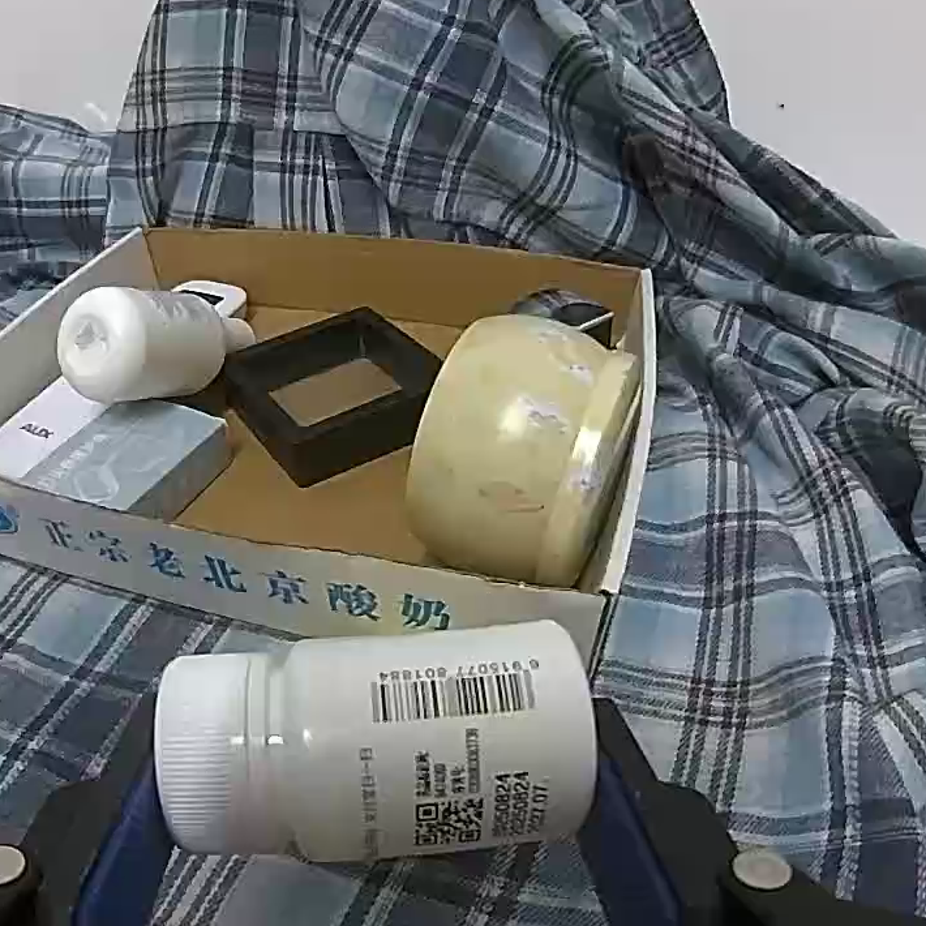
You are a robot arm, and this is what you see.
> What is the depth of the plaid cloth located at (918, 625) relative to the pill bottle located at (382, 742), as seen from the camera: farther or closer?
farther
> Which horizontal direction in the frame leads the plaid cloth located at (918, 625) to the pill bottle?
left
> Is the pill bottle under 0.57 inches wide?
no
